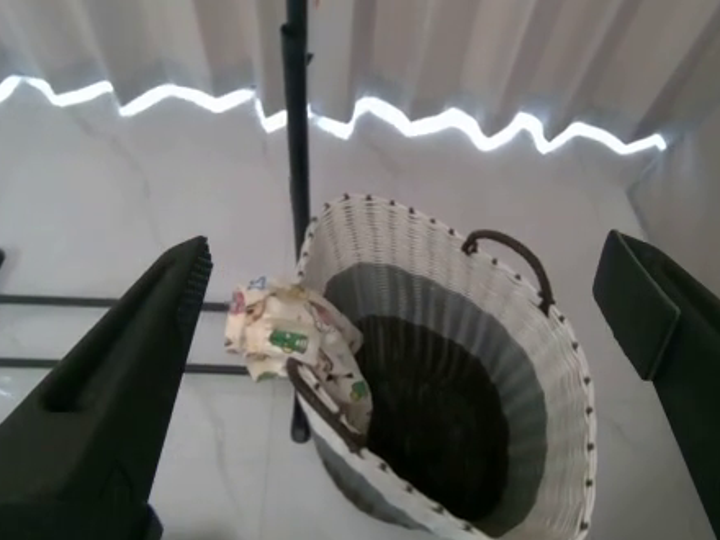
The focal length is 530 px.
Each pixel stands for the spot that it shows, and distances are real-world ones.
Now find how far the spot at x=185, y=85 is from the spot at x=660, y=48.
115.4 centimeters
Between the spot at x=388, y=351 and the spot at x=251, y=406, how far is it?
29.5 centimeters
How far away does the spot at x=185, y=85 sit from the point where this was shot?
138.4 centimeters
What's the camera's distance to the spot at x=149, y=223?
125.3 centimeters
